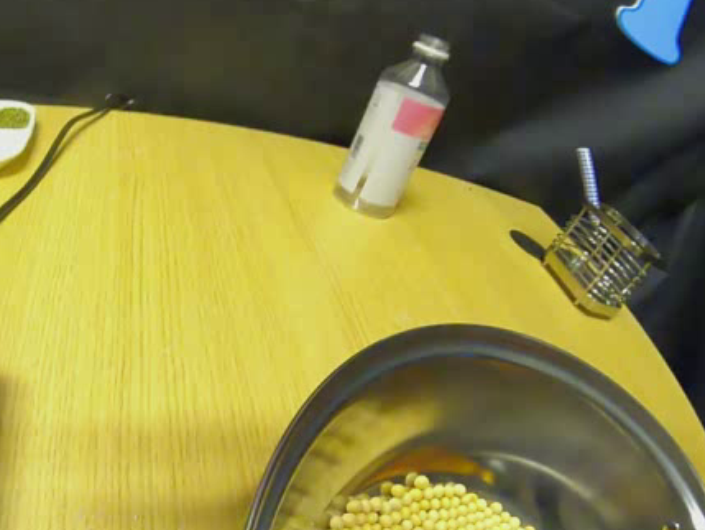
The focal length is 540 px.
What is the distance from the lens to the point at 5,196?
0.995ft

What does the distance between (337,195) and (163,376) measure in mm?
283

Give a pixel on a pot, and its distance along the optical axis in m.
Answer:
[505, 437], 0.230 m

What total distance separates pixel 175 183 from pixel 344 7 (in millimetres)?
297

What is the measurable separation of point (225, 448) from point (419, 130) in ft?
1.08

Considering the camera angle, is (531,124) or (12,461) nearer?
(12,461)

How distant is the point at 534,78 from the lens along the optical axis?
594 mm

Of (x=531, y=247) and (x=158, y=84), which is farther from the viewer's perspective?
(x=531, y=247)

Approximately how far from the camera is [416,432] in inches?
8.24

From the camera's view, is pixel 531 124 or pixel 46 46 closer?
pixel 46 46

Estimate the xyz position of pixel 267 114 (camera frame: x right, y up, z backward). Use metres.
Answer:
(-0.081, 0.190, -0.562)

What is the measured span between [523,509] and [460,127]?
51.6 centimetres

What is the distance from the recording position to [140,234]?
320 millimetres

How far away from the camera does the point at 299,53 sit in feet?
1.72

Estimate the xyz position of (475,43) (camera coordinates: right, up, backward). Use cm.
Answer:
(16.4, 29.0, -55.2)

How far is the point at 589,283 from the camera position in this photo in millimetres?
495

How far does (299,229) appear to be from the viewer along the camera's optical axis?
0.40 metres

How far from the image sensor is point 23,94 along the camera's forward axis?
464 mm
